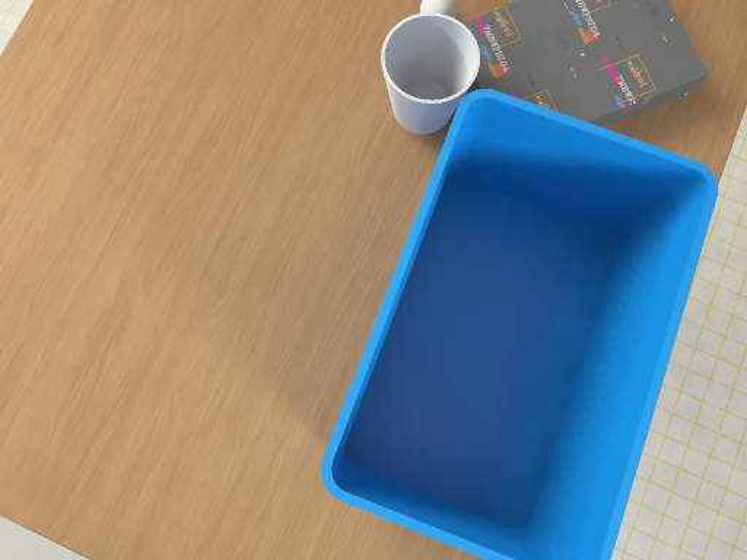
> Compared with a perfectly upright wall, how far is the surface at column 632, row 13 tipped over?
90°.
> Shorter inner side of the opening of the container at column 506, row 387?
7.4 inches.
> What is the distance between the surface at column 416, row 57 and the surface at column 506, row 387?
13.5 inches.
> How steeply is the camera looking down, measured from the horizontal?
79°.
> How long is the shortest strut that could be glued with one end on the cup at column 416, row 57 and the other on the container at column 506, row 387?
1.4 inches.
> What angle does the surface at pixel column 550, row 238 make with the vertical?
90°.
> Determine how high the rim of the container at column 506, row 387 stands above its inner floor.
7.1 inches.
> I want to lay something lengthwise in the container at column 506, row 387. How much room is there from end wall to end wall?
12.1 inches.
